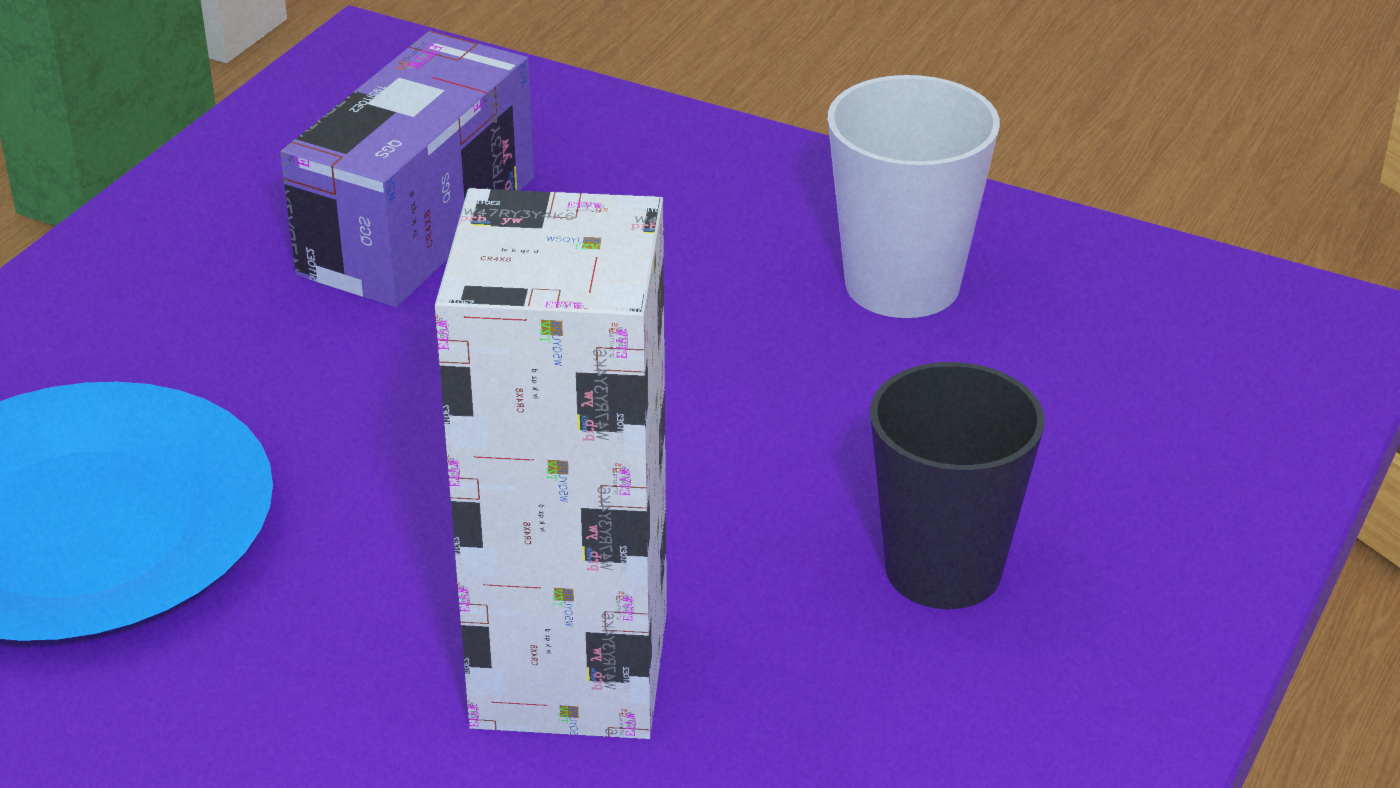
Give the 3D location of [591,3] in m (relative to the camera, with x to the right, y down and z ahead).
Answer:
(-0.127, -0.457, 2.776)

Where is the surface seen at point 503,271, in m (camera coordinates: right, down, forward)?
(-0.068, -0.042, 0.818)

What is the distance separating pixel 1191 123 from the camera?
101.05 inches

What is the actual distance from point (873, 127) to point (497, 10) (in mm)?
1676

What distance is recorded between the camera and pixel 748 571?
1.002m

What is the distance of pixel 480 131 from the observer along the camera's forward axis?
1.176 metres

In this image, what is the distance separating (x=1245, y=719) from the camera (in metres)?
0.934

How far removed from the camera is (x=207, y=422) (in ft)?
3.476

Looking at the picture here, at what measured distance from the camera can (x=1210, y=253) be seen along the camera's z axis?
3.904 feet

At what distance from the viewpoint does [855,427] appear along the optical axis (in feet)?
3.540

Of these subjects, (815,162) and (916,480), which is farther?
(815,162)

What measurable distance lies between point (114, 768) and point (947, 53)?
191.8 centimetres

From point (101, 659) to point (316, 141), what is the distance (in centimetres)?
29.3

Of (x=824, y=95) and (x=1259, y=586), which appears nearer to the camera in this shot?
(x=1259, y=586)

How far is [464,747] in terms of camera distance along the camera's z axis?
92.2cm

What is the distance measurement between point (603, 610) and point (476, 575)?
49 millimetres

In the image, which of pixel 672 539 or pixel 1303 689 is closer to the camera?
pixel 672 539
